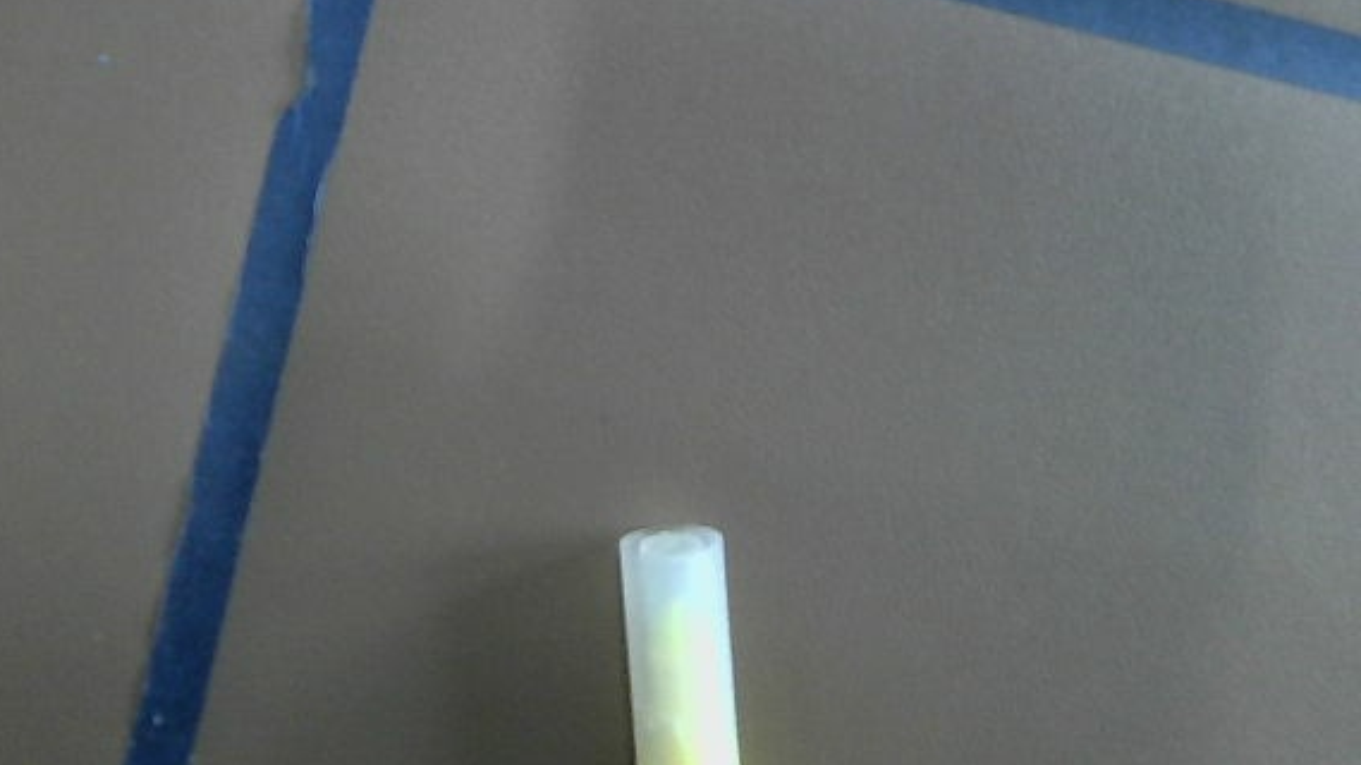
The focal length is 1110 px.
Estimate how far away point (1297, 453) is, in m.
0.178
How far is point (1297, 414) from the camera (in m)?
0.178
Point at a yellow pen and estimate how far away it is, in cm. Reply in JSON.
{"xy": [673, 567], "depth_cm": 16.7}
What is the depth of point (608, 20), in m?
0.173
